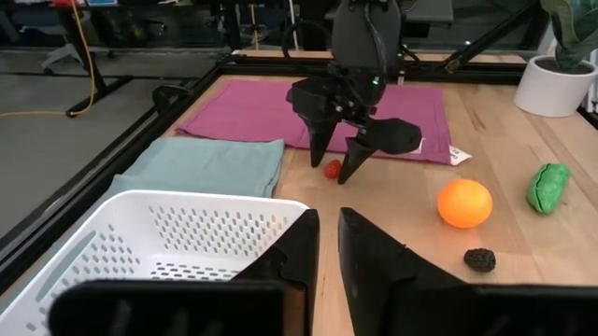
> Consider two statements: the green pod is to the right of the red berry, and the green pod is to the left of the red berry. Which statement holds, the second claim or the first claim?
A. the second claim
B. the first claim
B
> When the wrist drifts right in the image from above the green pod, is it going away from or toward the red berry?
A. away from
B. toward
A
